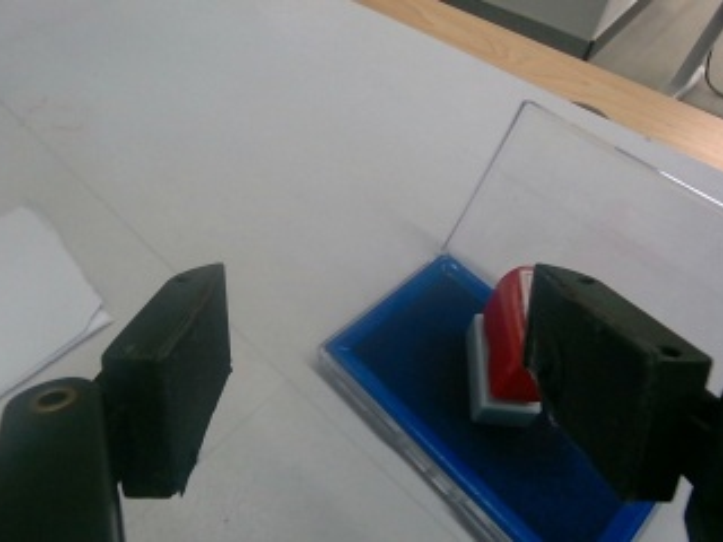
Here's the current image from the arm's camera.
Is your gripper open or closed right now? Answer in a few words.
It is open.
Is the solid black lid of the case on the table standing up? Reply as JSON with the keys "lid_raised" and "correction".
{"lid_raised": true, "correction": "The lid is clear and see-through, not solid black."}
Which object has the greater depth, the red-topped stamp at (504, 344) or the point at (317, 50)?
The point at (317, 50)
Report the depth value at the point at (529, 197). In cm, please.
23.3 centimetres
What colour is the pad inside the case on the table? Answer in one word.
Blue
